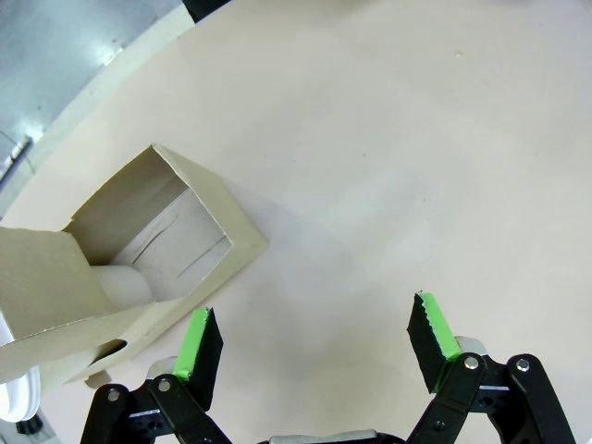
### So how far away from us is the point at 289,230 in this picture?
0.26 m

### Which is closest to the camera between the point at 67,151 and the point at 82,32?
The point at 67,151

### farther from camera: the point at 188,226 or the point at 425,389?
The point at 188,226

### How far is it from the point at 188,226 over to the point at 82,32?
1.76 m

